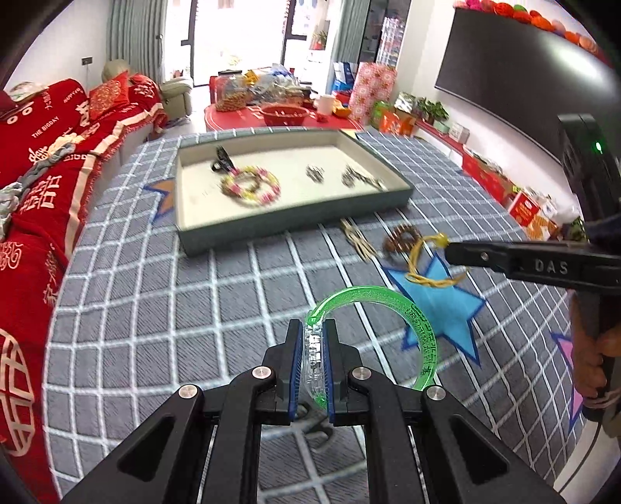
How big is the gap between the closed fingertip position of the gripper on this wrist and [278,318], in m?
0.062

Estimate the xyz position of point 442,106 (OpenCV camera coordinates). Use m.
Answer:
(1.338, -1.652, 1.806)

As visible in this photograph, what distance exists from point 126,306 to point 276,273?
146 millimetres

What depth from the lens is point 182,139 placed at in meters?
0.392

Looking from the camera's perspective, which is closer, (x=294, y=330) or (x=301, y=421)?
(x=294, y=330)

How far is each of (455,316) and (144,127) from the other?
6.862 feet

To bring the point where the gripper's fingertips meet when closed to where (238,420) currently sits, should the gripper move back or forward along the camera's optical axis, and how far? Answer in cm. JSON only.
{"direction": "back", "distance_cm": 7.6}

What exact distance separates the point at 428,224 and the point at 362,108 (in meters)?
2.542

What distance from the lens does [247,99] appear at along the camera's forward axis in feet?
3.176

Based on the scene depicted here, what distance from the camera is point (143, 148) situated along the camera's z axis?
362 mm

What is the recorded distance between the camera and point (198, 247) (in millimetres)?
208

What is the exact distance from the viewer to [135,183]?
285 millimetres

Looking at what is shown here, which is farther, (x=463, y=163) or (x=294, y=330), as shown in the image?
(x=463, y=163)

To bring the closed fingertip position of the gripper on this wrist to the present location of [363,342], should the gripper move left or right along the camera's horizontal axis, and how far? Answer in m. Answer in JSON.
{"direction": "right", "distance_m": 0.040}

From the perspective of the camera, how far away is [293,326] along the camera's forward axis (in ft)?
0.369

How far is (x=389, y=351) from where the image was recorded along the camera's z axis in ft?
0.582

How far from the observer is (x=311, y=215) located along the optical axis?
0.245 metres

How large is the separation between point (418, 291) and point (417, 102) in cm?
279.3

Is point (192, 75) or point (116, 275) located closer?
point (116, 275)

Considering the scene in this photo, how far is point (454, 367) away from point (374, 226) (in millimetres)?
178

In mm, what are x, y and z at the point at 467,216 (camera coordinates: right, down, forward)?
(258, -81, 335)

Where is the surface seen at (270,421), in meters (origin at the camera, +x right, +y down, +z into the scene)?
(-0.014, 0.050, 0.065)

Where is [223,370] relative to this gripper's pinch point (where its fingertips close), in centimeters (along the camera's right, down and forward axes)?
(-6.4, 4.0, 2.1)

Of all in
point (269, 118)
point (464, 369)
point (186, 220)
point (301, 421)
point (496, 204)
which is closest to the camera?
point (301, 421)

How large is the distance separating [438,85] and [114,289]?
2715 mm

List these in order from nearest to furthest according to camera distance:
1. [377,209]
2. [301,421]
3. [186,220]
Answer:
[301,421] < [186,220] < [377,209]

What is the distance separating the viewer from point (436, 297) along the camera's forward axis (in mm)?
219
